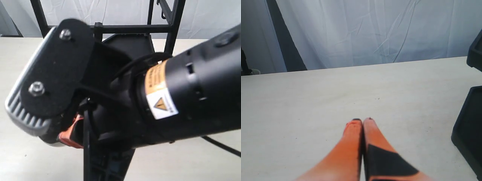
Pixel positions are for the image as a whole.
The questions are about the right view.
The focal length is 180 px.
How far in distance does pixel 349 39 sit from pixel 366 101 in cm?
34.0

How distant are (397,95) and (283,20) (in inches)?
21.10

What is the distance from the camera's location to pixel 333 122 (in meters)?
0.432

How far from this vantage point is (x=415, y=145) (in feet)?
1.176

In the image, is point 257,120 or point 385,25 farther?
point 385,25

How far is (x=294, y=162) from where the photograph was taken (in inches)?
13.54

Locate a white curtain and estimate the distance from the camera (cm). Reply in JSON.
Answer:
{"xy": [372, 30], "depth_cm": 73.1}

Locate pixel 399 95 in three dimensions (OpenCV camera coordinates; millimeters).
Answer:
(108, 37, 510)

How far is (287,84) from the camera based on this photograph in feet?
2.032

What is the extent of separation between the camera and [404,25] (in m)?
0.727

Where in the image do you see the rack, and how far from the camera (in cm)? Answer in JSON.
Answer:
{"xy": [468, 128], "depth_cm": 34.3}

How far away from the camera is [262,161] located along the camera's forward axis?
1.151 feet

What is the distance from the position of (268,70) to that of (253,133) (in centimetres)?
49.7

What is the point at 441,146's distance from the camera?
35.0 centimetres

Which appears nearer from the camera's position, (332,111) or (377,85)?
(332,111)

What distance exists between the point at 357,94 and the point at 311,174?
1.551ft

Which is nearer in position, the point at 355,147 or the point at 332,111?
the point at 355,147

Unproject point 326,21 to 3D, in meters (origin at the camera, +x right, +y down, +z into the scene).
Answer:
(-0.130, -0.231, 0.709)

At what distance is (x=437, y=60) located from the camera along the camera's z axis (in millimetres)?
702
